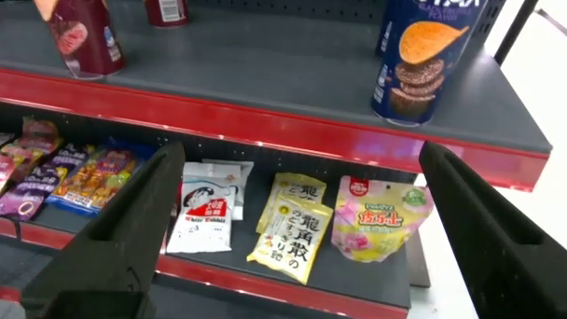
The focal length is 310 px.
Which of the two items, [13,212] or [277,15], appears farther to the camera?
[13,212]

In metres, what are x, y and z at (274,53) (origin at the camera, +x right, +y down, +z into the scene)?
(-0.013, -0.150, 0.436)

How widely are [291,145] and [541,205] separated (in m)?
1.698

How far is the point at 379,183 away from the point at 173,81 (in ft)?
1.282

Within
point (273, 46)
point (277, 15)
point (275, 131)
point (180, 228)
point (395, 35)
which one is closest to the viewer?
point (395, 35)

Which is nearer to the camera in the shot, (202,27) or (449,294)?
(202,27)

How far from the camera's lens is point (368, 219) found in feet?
1.954

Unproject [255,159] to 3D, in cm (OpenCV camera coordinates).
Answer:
(-7.5, 0.2, 82.3)

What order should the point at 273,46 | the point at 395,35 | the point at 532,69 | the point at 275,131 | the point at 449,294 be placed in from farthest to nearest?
the point at 532,69, the point at 449,294, the point at 273,46, the point at 275,131, the point at 395,35

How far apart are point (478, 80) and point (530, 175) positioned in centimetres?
14.6

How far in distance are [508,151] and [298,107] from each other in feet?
0.702

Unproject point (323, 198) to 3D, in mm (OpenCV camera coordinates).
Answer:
(98, 98, 774)

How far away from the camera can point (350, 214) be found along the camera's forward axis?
0.597 m

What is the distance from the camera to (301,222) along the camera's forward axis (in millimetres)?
710

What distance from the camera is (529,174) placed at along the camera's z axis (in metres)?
0.315

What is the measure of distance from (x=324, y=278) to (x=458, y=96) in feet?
1.447

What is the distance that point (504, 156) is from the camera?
312 millimetres

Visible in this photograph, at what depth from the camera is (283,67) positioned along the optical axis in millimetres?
403

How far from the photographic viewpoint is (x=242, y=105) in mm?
334

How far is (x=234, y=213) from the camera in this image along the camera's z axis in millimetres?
710

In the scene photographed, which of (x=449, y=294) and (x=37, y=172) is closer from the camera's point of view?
(x=37, y=172)

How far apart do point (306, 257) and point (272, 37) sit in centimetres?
44.0

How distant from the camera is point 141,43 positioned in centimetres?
44.4
